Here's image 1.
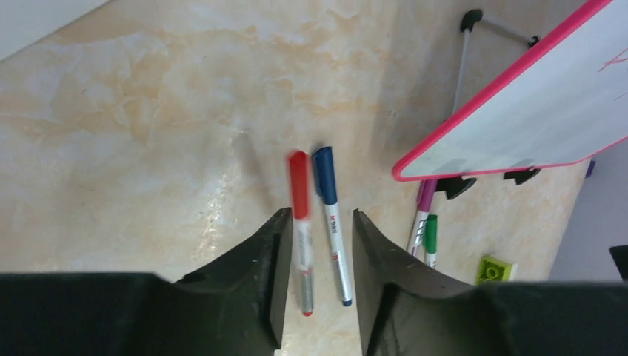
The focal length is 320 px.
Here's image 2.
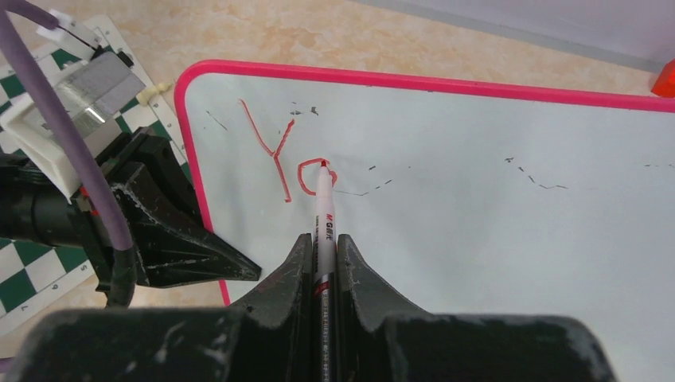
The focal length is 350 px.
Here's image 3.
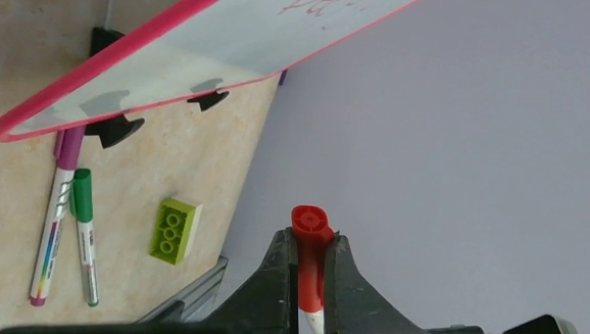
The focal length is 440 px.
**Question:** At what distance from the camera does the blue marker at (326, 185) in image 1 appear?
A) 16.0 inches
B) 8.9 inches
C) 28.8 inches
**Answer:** B

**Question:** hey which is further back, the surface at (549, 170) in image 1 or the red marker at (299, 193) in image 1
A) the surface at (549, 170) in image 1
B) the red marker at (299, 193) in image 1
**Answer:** A

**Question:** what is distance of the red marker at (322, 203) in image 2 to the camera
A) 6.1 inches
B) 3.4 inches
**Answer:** A

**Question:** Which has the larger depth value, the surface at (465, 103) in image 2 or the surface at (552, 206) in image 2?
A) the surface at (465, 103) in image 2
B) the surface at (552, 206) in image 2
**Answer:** B

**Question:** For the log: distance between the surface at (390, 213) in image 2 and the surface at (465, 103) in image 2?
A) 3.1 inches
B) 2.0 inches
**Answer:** A

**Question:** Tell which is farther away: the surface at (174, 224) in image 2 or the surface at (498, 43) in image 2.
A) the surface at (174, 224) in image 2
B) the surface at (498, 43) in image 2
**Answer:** B

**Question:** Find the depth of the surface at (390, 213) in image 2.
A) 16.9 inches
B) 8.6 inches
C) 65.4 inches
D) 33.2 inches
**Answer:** B

